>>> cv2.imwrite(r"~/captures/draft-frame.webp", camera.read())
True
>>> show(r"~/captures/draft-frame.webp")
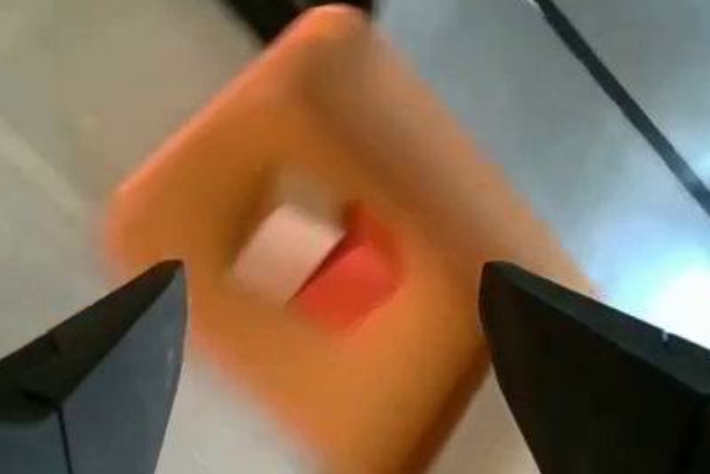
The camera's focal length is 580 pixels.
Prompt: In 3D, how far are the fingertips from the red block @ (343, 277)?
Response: 14.3 cm

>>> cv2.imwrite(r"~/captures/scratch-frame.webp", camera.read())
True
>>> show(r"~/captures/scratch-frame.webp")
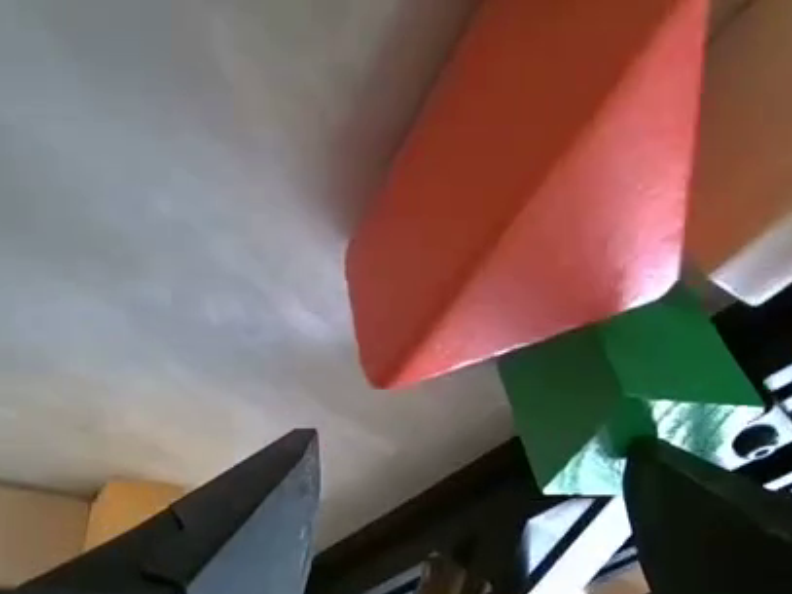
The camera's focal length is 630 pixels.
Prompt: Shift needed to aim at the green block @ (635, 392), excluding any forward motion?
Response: 2.5 cm to the right, 1.3 cm up

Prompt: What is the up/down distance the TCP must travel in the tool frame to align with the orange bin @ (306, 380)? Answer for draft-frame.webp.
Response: 10.8 cm down

